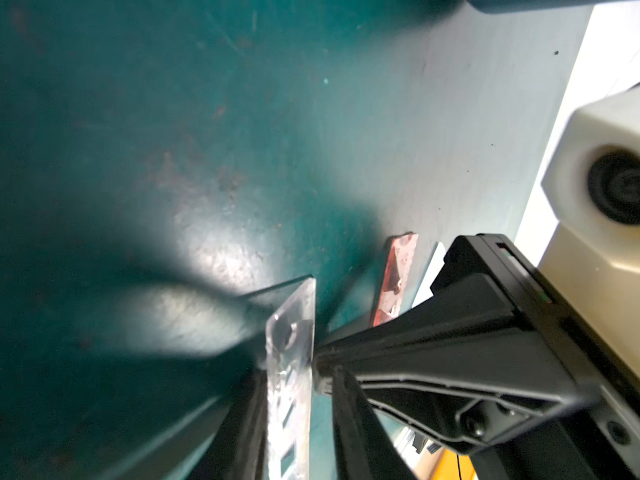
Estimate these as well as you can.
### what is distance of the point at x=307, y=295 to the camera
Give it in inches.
Close to 3.9in.

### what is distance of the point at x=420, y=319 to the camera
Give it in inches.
Close to 4.4in.

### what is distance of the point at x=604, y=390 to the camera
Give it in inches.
Close to 3.7in.

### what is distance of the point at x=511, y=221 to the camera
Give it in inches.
Close to 16.6in.

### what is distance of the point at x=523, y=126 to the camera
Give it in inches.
Close to 11.6in.

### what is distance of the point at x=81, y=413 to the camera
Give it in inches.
Close to 2.1in.

